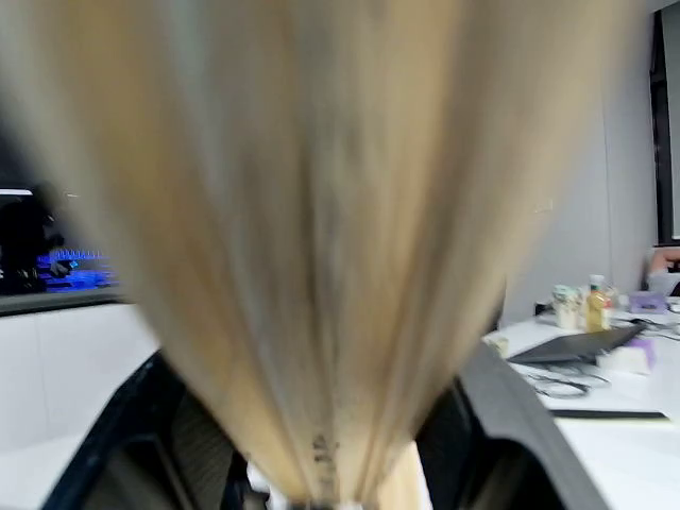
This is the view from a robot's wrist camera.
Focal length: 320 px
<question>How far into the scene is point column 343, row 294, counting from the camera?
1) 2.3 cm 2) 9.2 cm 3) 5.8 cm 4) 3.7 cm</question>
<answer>3</answer>
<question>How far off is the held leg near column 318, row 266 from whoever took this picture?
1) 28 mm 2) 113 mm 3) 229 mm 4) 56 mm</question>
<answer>4</answer>
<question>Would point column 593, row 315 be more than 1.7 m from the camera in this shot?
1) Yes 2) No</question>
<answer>2</answer>
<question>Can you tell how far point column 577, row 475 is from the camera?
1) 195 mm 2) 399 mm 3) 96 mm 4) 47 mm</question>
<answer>4</answer>
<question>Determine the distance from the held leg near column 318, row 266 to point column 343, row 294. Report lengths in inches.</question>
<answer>0.3 in</answer>
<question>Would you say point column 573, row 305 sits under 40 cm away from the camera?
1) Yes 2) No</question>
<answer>2</answer>
